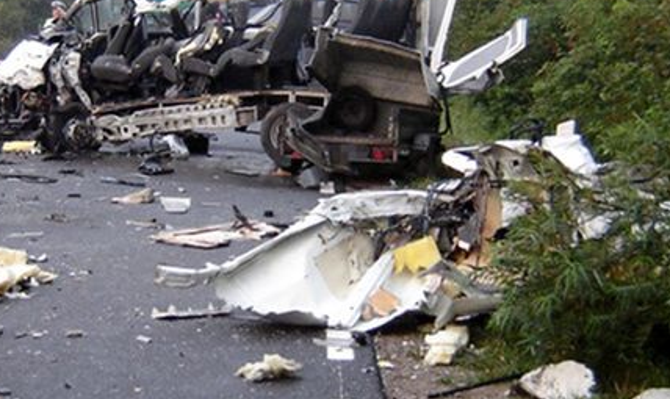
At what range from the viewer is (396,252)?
25.4ft

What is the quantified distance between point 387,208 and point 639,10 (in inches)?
236

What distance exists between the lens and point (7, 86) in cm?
1715

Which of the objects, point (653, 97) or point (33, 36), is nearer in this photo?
point (653, 97)

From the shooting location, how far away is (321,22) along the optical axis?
15.3m

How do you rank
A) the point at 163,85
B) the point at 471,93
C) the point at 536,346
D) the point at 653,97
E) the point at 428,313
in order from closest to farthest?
the point at 536,346 → the point at 428,313 → the point at 653,97 → the point at 471,93 → the point at 163,85

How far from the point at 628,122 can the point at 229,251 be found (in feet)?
10.7

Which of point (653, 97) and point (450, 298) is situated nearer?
point (450, 298)

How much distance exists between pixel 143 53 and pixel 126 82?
41cm

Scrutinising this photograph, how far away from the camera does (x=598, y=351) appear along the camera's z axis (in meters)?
6.27

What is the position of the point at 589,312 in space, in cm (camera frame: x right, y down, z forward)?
(119, 53, 611)

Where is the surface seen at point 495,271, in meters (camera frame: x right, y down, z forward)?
(0.79, 0.35, 6.41)

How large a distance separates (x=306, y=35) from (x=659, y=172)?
355 inches

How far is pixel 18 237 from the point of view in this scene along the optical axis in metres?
10.7

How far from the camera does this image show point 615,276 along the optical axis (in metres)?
6.06

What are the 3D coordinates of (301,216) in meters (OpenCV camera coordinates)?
(-0.31, 0.16, 12.02)

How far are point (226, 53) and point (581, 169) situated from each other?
848 centimetres

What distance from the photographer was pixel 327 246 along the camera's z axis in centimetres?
793

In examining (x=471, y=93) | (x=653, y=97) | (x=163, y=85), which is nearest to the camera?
(x=653, y=97)

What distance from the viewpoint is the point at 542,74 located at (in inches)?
614

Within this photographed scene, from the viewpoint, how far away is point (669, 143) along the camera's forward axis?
263 inches

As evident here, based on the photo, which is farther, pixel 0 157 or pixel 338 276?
pixel 0 157

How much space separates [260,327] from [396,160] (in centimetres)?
641
